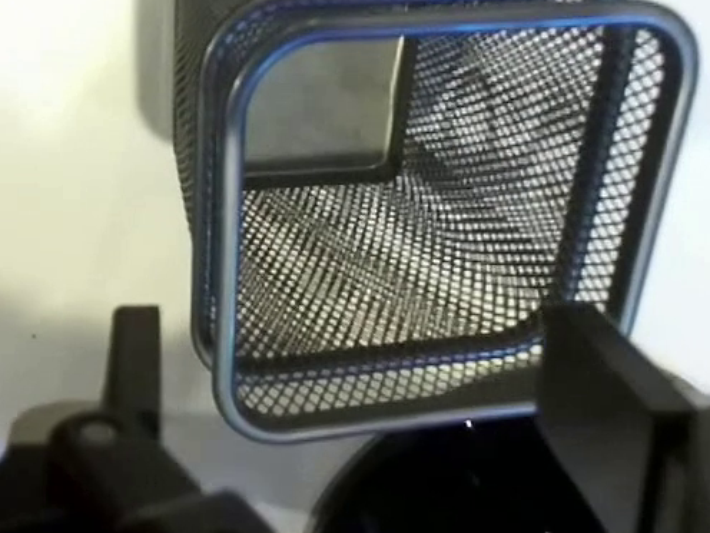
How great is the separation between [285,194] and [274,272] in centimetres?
5.9

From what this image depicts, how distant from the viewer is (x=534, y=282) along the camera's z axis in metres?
0.281

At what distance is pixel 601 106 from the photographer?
0.824 feet

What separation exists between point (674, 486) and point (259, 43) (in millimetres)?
108

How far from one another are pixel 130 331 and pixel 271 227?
0.164 meters

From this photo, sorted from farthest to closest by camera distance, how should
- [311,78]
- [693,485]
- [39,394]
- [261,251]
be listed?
[39,394] → [311,78] → [261,251] → [693,485]

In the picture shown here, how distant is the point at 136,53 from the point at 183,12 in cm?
4.0

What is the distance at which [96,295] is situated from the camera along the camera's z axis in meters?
0.358

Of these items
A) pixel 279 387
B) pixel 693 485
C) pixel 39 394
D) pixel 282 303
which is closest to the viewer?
pixel 693 485

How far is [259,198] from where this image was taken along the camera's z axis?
33.5cm

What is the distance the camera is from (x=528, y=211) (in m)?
0.285

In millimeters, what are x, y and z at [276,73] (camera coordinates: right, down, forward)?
(-25, -61, 335)

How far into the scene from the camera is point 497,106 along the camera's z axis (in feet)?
0.981

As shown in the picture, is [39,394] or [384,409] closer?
[384,409]

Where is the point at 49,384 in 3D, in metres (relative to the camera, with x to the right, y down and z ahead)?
(-0.111, 0.043, 0.370)

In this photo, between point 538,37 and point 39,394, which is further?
point 39,394

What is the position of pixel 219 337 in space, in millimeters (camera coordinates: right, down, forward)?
(-29, 15, 226)

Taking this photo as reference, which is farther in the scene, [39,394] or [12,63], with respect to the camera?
[39,394]

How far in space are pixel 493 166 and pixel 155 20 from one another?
0.361 feet

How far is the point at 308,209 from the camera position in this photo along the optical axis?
1.064 ft

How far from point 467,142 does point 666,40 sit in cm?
9.6

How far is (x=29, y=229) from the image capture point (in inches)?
13.29

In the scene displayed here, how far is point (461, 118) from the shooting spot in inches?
12.63
